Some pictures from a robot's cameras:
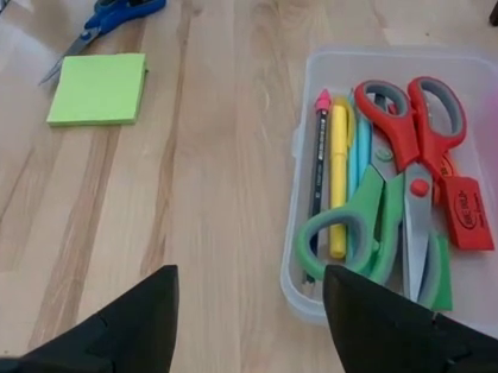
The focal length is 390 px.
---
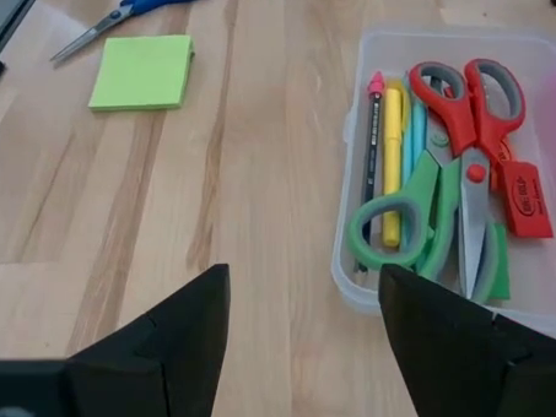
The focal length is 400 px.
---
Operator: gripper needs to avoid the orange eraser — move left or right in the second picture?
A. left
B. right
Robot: A
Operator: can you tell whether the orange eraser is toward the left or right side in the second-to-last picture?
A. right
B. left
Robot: A
